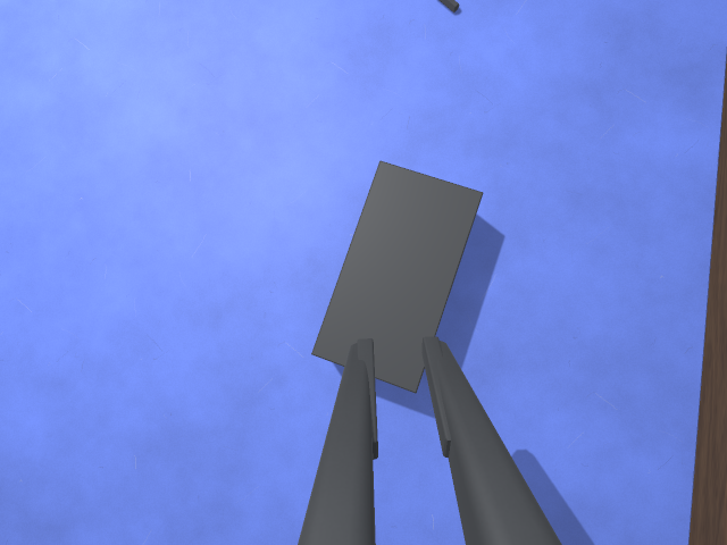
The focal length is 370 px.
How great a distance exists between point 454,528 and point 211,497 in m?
0.15

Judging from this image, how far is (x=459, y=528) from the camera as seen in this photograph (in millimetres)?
217

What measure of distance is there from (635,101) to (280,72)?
229 mm

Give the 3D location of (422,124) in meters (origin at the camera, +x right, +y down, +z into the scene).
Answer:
(0.038, -0.096, 0.241)

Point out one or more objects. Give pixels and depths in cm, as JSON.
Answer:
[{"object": "box", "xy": [399, 271], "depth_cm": 19.8}]

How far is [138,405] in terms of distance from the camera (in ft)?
0.78

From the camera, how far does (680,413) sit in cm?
21.3

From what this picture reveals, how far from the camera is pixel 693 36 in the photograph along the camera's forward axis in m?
0.23

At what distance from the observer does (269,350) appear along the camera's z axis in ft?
0.77

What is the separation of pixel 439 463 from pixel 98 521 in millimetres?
217

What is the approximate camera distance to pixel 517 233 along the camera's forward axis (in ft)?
0.75

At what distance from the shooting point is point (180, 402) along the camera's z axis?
0.24m

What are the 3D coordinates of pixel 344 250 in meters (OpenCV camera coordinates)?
(-0.012, -0.014, 0.237)

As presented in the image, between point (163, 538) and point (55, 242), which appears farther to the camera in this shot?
point (55, 242)

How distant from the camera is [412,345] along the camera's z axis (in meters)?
0.19

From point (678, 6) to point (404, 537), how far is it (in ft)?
1.21

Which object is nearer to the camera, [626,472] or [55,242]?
[626,472]

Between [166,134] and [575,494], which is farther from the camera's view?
[166,134]
